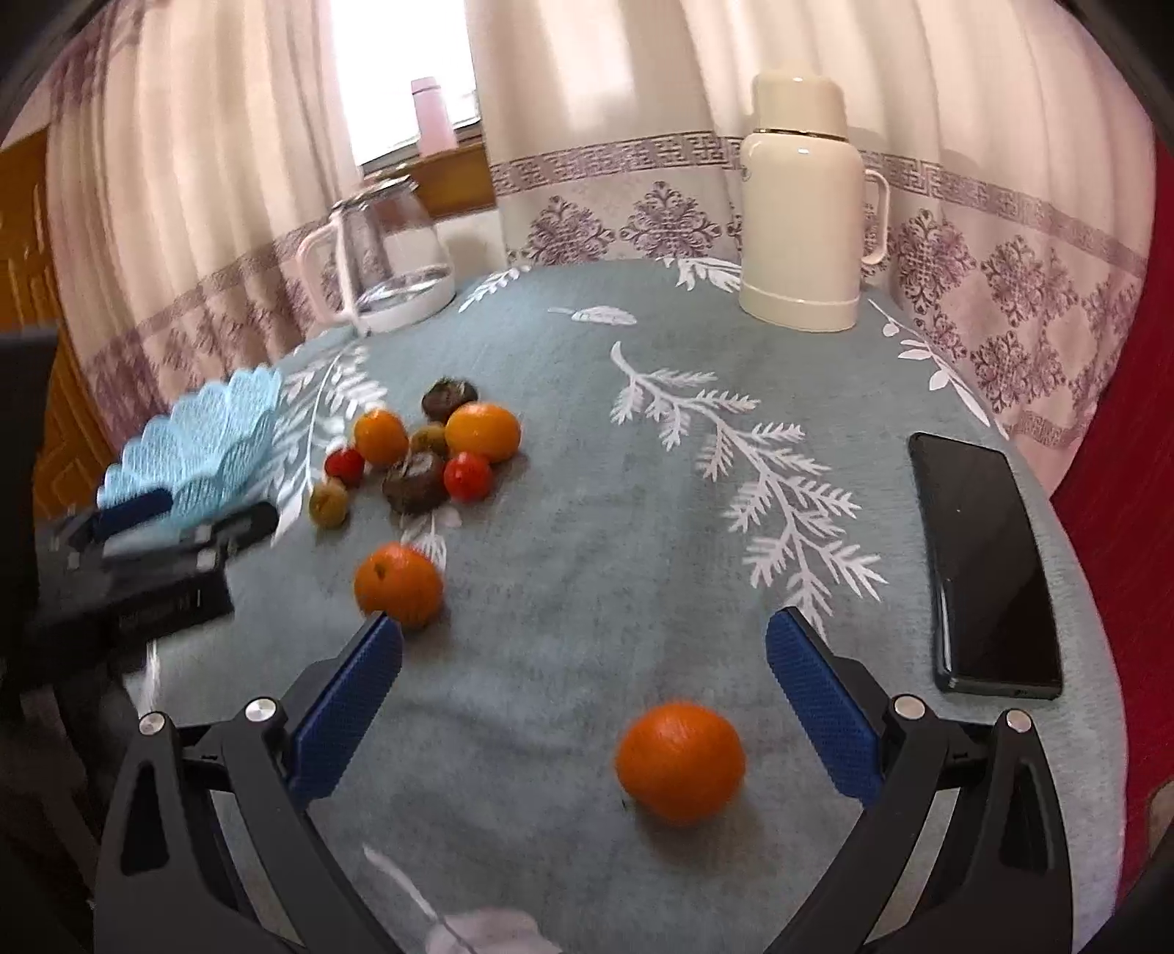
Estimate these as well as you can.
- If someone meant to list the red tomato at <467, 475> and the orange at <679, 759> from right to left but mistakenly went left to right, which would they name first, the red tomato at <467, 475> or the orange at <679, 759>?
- the red tomato
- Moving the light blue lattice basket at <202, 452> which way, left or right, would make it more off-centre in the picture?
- left
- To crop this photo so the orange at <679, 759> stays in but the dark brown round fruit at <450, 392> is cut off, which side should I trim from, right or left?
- left
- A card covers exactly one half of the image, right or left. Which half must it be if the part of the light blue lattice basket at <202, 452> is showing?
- right
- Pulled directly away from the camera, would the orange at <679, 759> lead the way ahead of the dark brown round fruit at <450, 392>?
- no
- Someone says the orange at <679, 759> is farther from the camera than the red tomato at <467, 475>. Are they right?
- no
